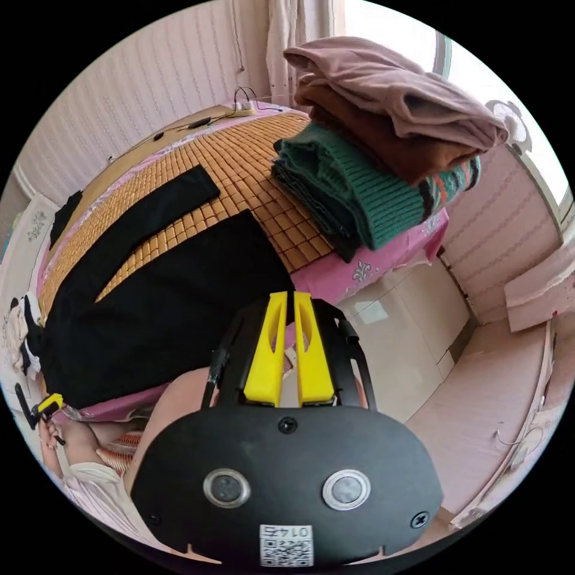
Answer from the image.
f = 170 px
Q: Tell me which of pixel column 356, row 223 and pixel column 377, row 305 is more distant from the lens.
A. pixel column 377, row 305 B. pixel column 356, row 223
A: A
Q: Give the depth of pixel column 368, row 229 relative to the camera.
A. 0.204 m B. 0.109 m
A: A
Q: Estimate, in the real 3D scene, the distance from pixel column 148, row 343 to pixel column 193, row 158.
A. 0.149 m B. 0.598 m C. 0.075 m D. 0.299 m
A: B
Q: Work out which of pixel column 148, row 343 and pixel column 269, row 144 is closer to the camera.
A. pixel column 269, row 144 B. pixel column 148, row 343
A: B
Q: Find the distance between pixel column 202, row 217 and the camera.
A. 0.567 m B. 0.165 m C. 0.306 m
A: C
